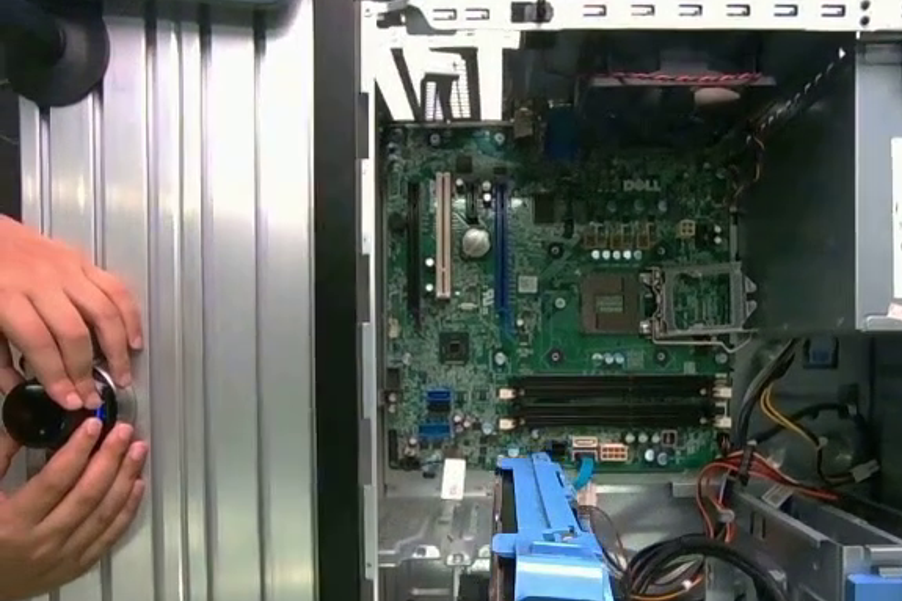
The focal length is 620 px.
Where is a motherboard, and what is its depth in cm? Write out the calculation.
Pixel: (562, 295)
Edge pixels: (385, 298), (744, 298)
Apparent size = 744 - 385 = 359 px
Physical size ~ 24.7 cm
Depth = focal length * physical size / apparent size = 620 * 24.7 / 359 = 42.7 cm
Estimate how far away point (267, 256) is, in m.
0.46
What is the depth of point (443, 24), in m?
0.28
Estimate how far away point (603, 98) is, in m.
0.31
